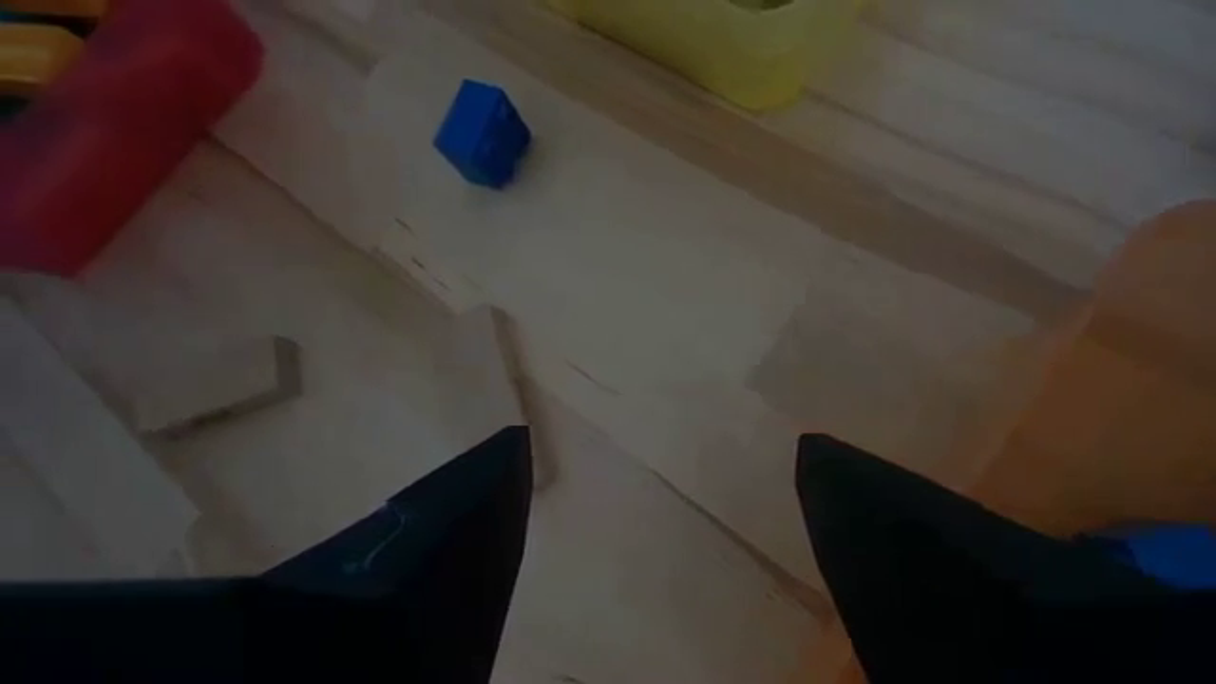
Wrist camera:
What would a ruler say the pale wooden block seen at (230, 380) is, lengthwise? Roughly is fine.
8 centimeters.

